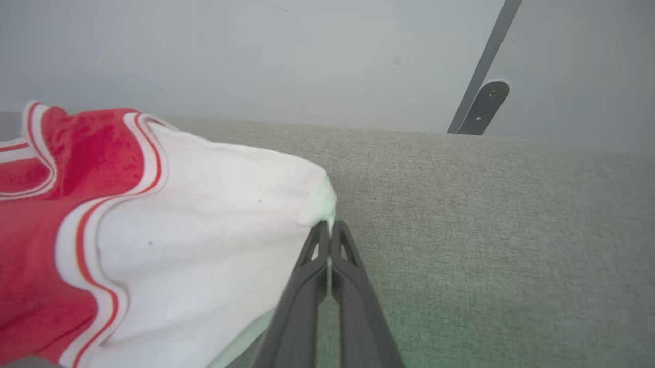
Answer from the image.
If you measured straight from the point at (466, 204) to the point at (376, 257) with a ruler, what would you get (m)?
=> 0.087 meters
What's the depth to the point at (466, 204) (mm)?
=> 197 millimeters
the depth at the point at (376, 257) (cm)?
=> 17.1 centimeters
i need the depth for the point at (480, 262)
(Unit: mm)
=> 169 millimeters
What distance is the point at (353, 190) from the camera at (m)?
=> 0.204 meters
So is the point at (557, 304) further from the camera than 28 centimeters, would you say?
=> no
